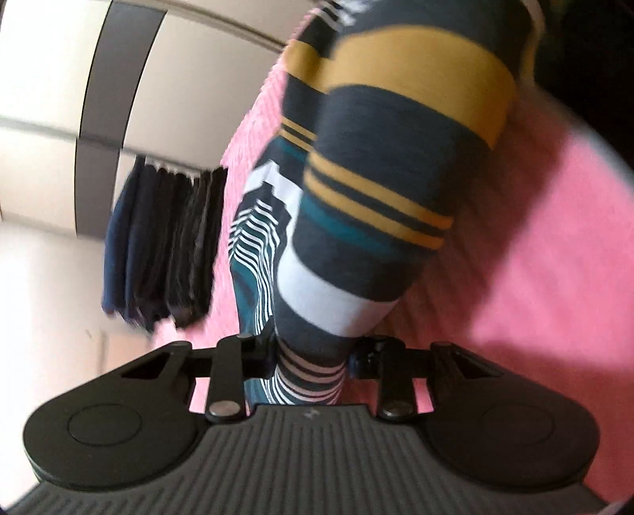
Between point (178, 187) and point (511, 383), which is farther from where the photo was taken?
point (178, 187)

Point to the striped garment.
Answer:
(377,166)

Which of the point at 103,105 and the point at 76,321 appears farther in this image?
the point at 76,321

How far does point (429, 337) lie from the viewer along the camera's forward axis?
133 mm

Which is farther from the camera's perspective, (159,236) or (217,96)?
(217,96)

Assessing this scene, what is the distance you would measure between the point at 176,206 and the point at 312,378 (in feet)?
1.868

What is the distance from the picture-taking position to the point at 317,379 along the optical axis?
11.9 cm

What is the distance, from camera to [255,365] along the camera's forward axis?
101 mm

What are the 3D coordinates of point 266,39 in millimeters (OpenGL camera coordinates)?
(-238, 1068, -1137)

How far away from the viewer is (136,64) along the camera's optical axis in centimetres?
101.6

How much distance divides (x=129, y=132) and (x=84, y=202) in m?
0.714

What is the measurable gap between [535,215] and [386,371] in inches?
3.43

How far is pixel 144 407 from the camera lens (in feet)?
0.183

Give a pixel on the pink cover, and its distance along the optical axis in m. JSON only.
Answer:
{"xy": [535, 238], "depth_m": 0.095}

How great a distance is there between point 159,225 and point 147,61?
1144 millimetres

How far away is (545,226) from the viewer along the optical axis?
0.091 metres

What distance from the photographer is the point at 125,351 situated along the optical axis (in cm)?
154.6

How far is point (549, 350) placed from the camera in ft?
0.266

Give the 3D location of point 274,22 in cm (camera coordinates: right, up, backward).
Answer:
(-19.9, 113.2, -107.6)
